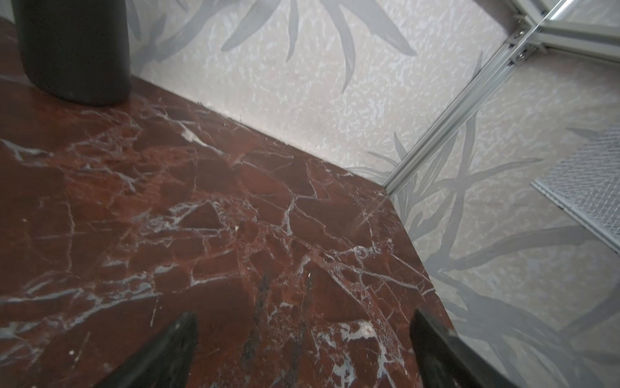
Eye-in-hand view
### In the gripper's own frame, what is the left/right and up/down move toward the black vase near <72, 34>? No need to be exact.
9 in to the left, then 5 in up

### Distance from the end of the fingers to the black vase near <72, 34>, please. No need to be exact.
14 in

